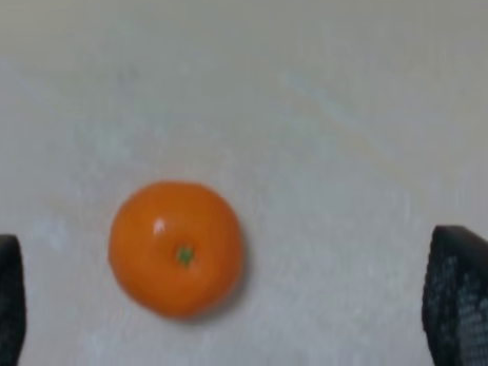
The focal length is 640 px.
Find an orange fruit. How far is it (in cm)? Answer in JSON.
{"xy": [176, 245], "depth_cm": 33.6}
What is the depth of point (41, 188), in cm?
37.3
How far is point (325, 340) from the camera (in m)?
0.40
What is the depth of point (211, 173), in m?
0.39
